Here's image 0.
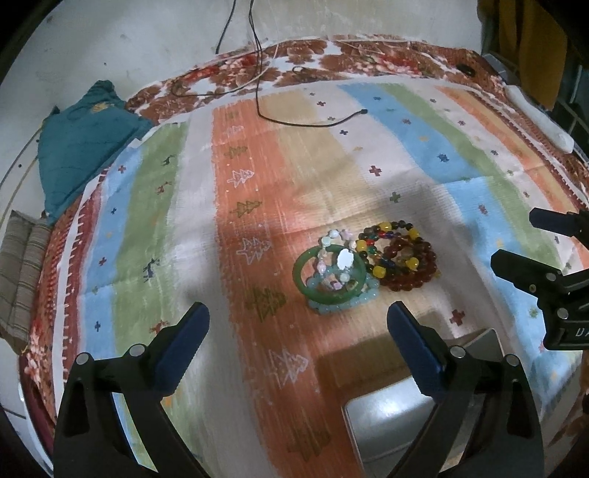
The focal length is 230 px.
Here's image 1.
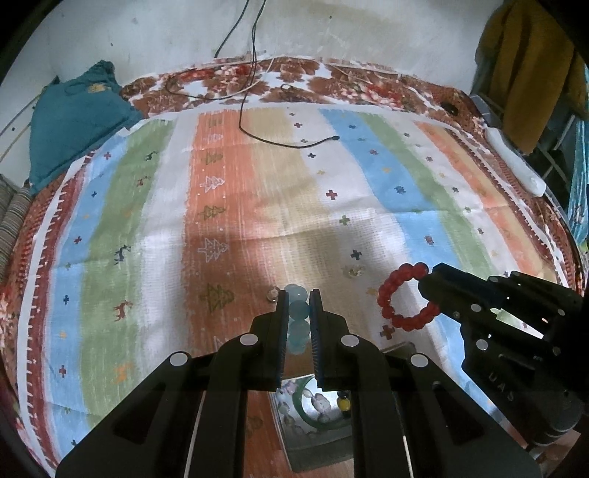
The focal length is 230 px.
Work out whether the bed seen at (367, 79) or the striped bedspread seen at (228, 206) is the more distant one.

bed

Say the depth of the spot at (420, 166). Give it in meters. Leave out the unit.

0.461

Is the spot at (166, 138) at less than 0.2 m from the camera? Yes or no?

No

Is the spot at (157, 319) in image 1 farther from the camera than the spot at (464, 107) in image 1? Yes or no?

No

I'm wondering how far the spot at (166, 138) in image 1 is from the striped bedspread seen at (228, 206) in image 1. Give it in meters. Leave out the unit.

0.277

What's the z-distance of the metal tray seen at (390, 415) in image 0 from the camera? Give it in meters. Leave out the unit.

0.114

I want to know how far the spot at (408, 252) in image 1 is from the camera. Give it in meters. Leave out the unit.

0.314

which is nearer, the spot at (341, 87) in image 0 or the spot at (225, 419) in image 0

spot at (225, 419) in image 0

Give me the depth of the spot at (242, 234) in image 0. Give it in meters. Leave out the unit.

0.270

